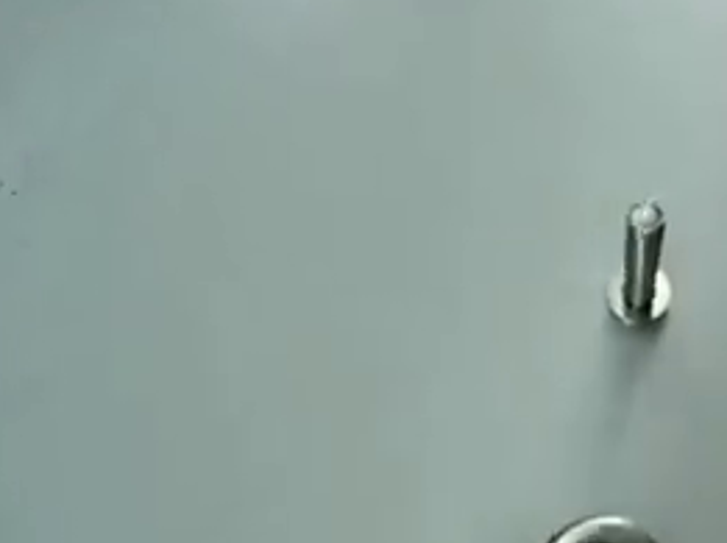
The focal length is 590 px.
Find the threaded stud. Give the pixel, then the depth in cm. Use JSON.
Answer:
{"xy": [642, 265], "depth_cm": 14.3}

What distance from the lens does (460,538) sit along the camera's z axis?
0.172 m

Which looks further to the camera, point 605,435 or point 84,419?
point 84,419

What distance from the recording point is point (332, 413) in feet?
0.681

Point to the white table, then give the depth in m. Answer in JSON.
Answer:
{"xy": [263, 162], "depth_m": 0.273}

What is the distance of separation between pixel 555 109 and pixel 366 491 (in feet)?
0.529

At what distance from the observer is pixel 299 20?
313mm

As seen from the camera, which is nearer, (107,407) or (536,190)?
(536,190)

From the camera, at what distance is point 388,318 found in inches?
8.39

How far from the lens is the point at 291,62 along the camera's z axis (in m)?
0.298

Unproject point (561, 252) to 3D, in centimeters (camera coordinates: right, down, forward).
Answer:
(6.8, -0.7, 19.6)

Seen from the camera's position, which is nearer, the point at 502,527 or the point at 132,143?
the point at 502,527

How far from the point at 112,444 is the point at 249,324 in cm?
9.1

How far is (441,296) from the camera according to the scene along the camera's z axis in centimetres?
20.8

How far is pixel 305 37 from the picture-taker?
0.303 metres

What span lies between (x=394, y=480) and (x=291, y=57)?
219 mm

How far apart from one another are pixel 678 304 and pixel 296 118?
19.0 cm

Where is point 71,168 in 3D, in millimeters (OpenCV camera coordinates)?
(-199, -70, 355)

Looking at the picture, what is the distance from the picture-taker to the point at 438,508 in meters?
0.179
